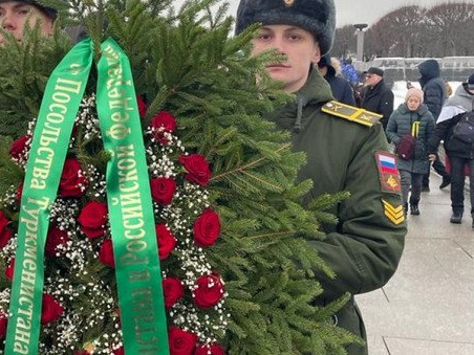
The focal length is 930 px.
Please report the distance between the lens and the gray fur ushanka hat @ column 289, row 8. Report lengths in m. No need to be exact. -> around 2.39 meters
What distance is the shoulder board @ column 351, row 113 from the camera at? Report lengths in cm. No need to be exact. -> around 232 centimeters
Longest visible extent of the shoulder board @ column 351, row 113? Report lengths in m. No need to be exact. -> around 0.14 meters
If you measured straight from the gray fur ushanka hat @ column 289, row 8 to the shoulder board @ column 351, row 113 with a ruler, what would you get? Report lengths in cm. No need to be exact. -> around 32 centimeters
